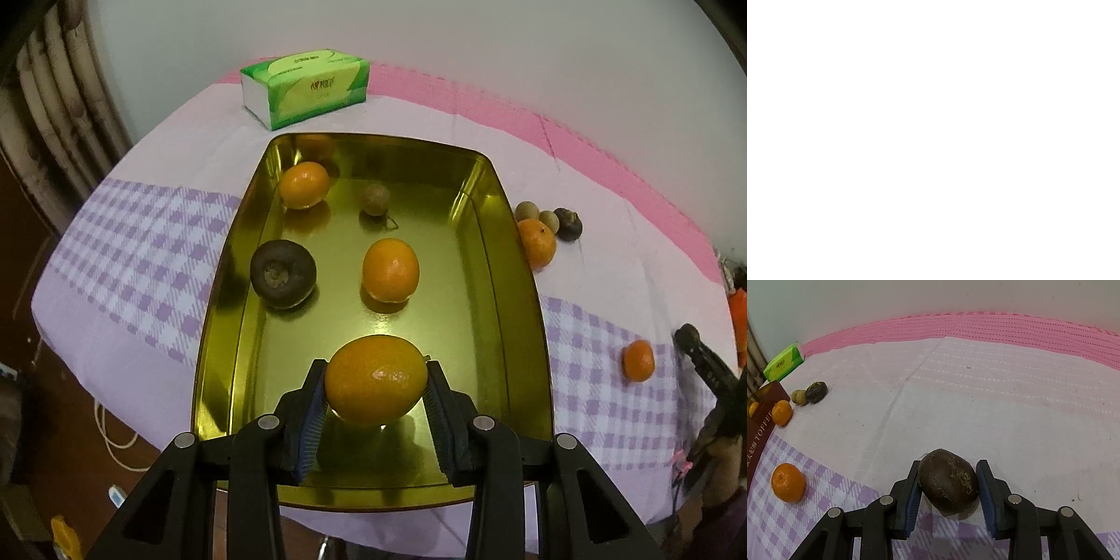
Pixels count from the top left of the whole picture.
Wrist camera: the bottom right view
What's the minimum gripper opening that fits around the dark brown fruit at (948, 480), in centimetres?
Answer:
3.2 cm.
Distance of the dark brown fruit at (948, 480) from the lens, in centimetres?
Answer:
9.2 cm.
